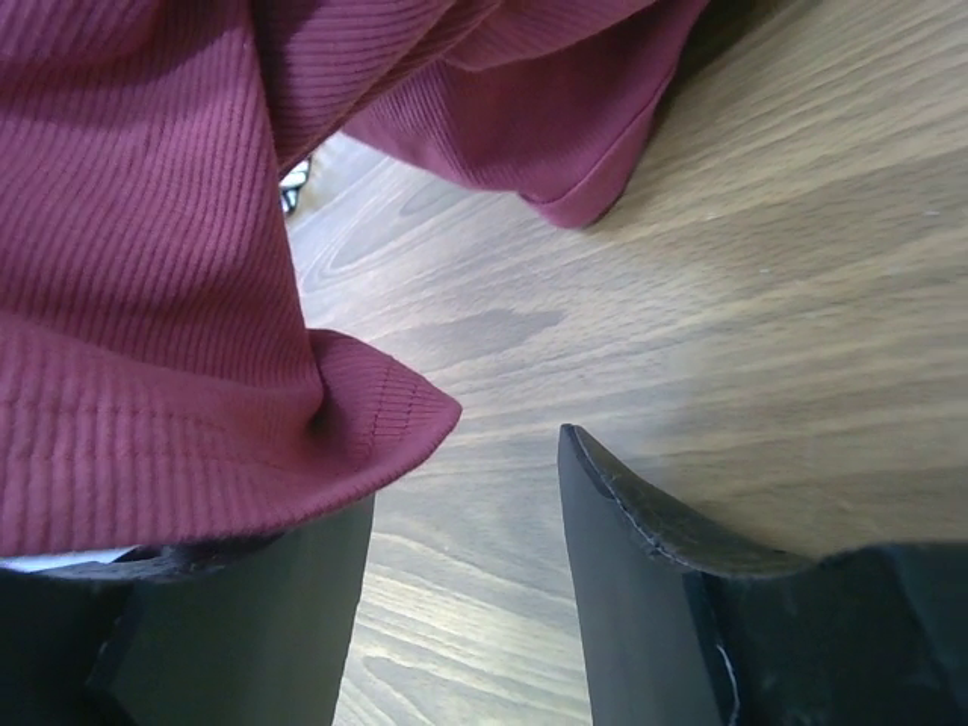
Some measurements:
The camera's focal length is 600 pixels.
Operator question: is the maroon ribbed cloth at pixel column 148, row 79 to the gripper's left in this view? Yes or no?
yes
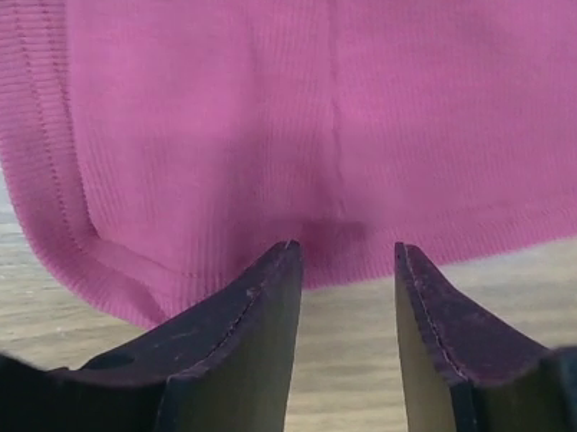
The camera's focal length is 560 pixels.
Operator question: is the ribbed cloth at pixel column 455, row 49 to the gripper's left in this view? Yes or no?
no
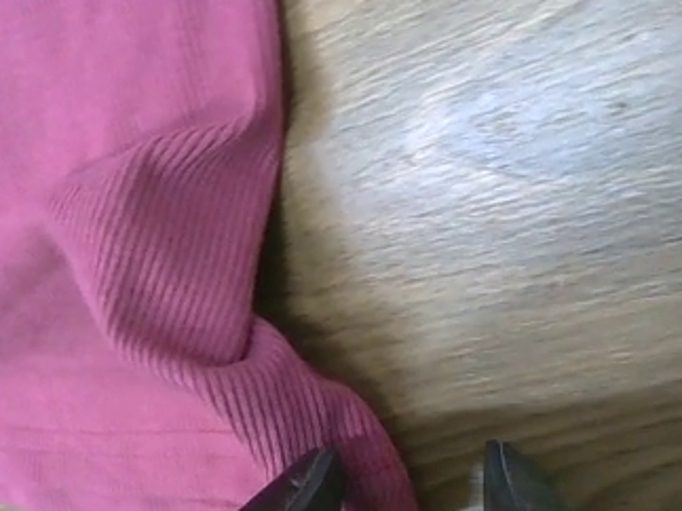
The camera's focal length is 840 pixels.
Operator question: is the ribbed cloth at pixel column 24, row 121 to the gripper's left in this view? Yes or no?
yes
